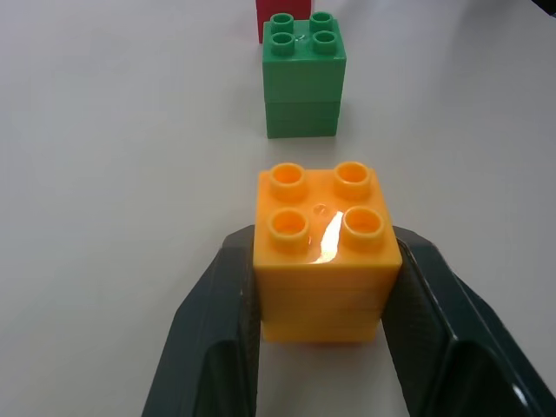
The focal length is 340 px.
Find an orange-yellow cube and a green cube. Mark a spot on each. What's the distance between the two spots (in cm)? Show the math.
Orange-yellow cube: at (323, 248), depth ≈ 7.3 cm
Green cube: at (303, 77), depth ≈ 13.5 cm
Gap in the image plane ≈ 6.1 cm
Depth gap = 13.5 − 7.3 = 6.2 cm
Straight-line distance = √(gap in the image plane² + depth gap²) = √(6.1² + 6.2²) = 8.7 cm
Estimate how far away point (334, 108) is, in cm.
14.5
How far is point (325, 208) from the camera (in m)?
0.082
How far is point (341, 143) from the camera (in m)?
0.152
